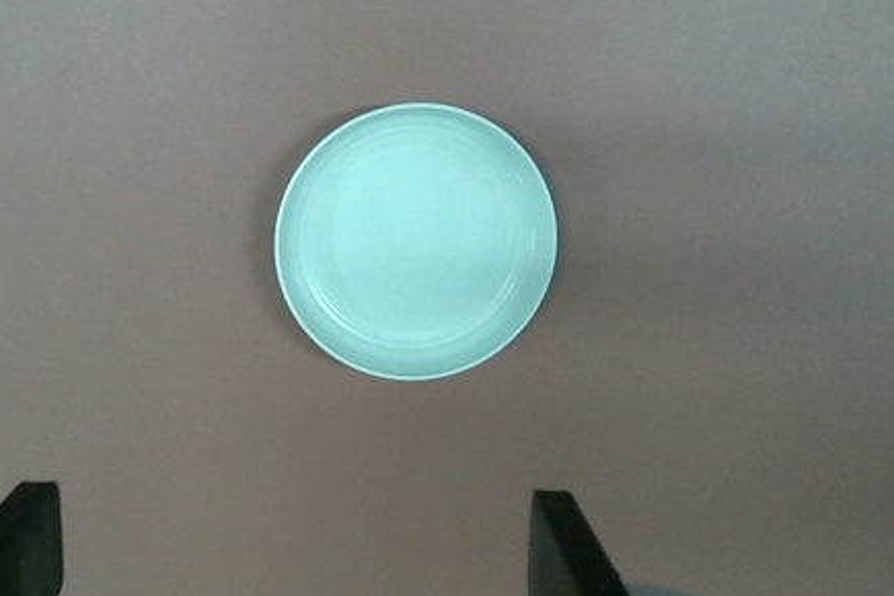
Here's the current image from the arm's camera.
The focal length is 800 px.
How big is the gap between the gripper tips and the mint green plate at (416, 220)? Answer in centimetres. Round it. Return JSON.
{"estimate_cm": 43}
